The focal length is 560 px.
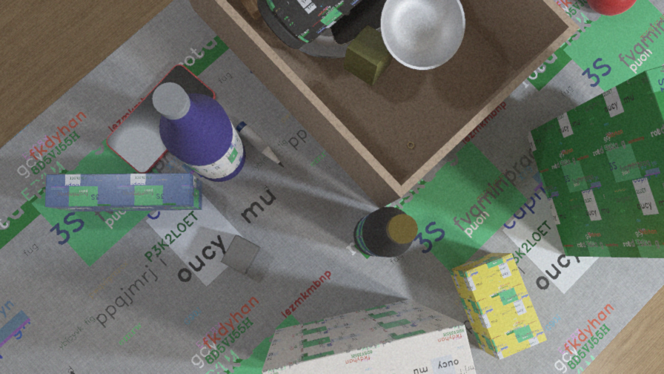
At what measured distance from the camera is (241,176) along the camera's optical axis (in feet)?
2.620

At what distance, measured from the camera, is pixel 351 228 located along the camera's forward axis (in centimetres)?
79.8

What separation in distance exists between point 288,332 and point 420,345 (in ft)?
0.809

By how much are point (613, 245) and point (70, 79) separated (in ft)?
4.522

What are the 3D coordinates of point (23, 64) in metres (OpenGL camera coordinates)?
(-0.828, 0.327, -1.502)

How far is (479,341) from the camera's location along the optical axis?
78.0cm

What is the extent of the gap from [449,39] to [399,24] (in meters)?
0.066

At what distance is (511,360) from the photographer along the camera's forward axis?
2.589 ft

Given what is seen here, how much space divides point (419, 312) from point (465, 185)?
0.242 m

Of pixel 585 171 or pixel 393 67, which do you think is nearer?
pixel 585 171

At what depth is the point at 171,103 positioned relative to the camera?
50.1 centimetres

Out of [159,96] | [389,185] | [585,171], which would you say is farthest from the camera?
[585,171]

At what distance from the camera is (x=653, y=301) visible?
1518 millimetres

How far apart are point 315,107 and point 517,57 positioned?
13.44 inches

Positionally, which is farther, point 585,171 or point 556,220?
point 556,220

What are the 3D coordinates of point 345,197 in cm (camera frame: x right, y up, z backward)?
(2.0, -1.5, -80.3)

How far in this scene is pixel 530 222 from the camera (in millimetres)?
813

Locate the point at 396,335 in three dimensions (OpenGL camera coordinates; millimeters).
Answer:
(63, -143, -540)

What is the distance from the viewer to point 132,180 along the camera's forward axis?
0.702 meters

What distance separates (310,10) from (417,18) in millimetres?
139

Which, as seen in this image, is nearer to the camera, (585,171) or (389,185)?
(389,185)

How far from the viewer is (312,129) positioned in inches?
30.23

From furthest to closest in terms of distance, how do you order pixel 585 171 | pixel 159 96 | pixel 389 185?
pixel 585 171 > pixel 389 185 > pixel 159 96
